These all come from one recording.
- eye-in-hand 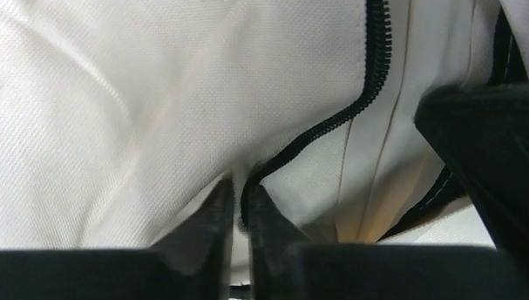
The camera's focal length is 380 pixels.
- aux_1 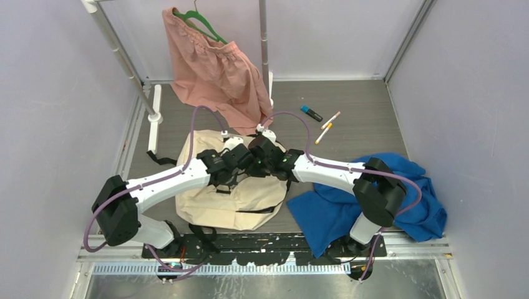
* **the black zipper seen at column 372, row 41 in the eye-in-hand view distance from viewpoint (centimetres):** 11.7
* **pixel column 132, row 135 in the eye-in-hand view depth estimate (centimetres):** 13.7
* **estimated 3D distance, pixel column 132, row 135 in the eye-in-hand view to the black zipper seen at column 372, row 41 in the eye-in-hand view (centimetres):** 8.9
